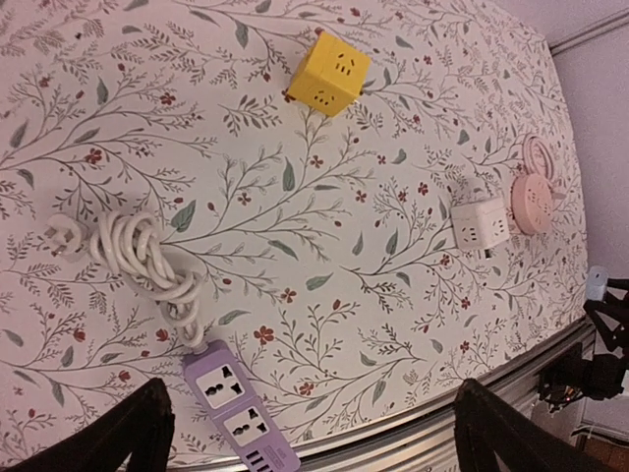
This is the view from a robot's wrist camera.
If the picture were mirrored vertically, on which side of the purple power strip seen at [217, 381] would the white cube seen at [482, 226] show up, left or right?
Right

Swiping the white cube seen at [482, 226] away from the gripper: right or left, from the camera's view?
Right

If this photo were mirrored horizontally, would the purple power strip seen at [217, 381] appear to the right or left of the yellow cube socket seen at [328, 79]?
Right

